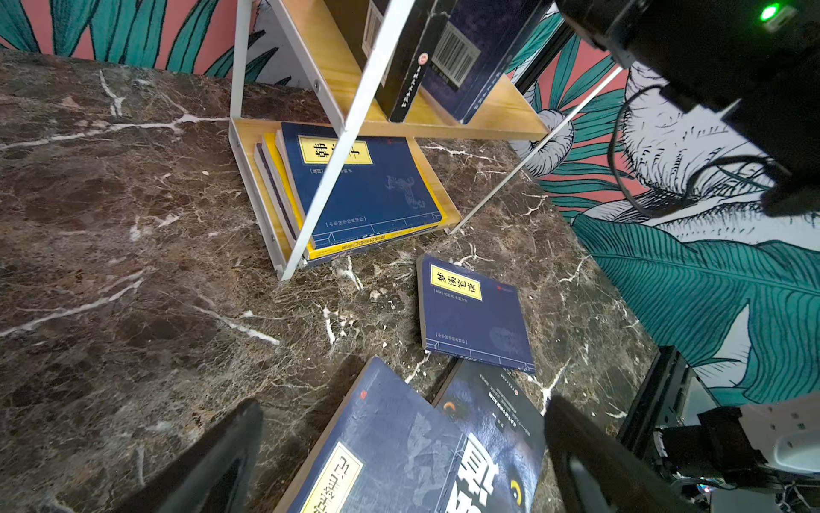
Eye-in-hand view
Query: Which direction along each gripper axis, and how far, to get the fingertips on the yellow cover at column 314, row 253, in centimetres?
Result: 8 centimetres to the left, 5 centimetres down and 20 centimetres forward
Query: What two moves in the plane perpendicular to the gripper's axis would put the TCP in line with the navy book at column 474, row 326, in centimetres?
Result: 10 centimetres to the right and 18 centimetres down
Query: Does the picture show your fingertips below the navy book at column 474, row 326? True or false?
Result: true
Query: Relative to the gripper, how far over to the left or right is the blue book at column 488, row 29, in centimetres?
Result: 6 centimetres to the right
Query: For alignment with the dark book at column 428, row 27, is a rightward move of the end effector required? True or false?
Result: true
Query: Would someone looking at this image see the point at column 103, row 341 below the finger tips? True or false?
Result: false
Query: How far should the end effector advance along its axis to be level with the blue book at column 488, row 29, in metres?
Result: 0.17 metres
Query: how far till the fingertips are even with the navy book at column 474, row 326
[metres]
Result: 0.24 metres
